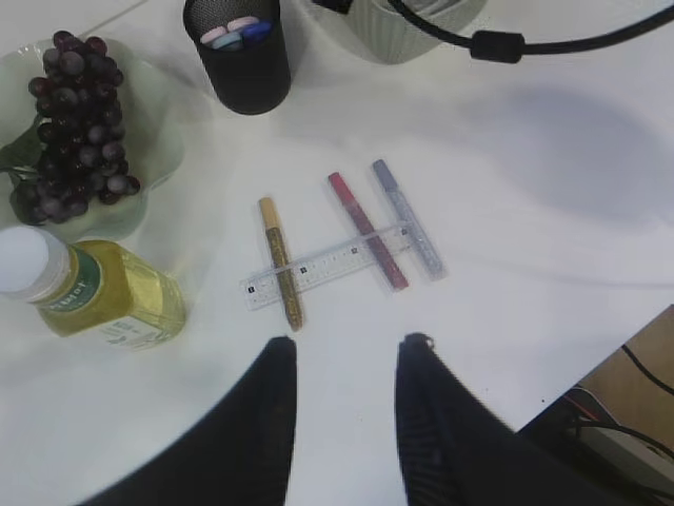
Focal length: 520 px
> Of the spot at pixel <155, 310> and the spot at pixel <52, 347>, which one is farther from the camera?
spot at pixel <52, 347>
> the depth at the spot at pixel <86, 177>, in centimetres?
46.3
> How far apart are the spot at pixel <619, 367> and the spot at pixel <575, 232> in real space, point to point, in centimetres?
77.6
